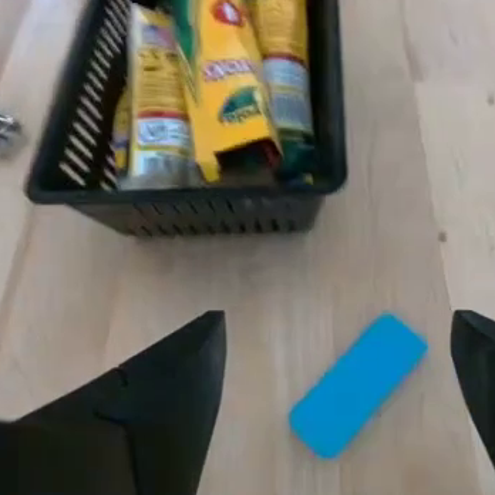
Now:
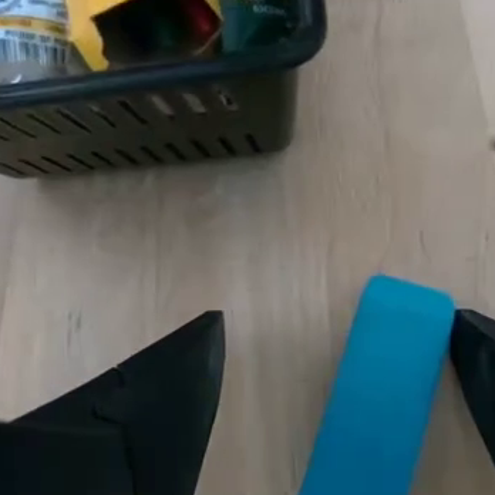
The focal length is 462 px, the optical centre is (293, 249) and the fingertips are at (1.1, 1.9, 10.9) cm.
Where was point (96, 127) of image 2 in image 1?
[203, 212]
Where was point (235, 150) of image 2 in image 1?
[279, 228]
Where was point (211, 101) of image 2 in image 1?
[276, 204]
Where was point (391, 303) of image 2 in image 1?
[384, 331]
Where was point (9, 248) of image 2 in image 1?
[115, 283]
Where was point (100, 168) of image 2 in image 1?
[185, 234]
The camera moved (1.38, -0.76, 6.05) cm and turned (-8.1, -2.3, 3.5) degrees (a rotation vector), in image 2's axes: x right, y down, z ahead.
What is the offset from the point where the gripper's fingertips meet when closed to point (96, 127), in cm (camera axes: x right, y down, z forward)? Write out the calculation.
Same point in image 1: (203, 212)
Lens distortion: small
With the camera's turn undone = (203, 212) rotated by (8.1, 2.3, -3.5) degrees = (216, 151)
Shift in x = 216 − 96 = 120 px
Pixels from centre = 216 − 293 = -77 px
Depth = (focal length × move right − pixels from centre × move ahead) / shift = (462 × 1.38 − (-77) × 6.05) / 120 = (637.56 − (-465.85)) / 120 = 1103.41 / 120 = 9.2 cm
Right of the camera = (x − centre x) × depth / focal length = (96 − 293) × 9.2 / 462 = -3.9 cm
Down from the camera = (y − centre y) × depth / focal length = (127 − 249) × 9.2 / 462 = -2.4 cm
Offset = (right, down, depth) − fingertips = (-3.9, -2.4, 9.2) − (1.1, 1.9, 10.9) = (-5.0, -4.3, -1.7) cm
If I closed now, would that point be between the fingertips? no
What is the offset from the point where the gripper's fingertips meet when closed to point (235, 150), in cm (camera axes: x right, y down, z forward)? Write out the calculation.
Same point in image 1: (279, 228)
Lens distortion: small
With the camera's turn undone = (279, 228) rotated by (8.1, 2.3, -3.5) degrees = (294, 162)
Shift in x = 294 − 235 = 59 px
Pixels from centre = 294 − 293 = 1 px
Depth = (focal length × move right − pixels from centre × move ahead) / shift = (462 × 1.38 − 1 × 6.05) / 59 = (637.56 − 6.05) / 59 = 631.51 / 59 = 10.7 cm
Right of the camera = (x − centre x) × depth / focal length = (235 − 293) × 10.7 / 462 = -1.3 cm
Down from the camera = (y − centre y) × depth / focal length = (150 − 249) × 10.7 / 462 = -2.3 cm
Offset = (right, down, depth) − fingertips = (-1.3, -2.3, 10.7) − (1.1, 1.9, 10.9) = (-2.4, -4.2, -0.2) cm
If I closed now, would that point be between the fingertips? no
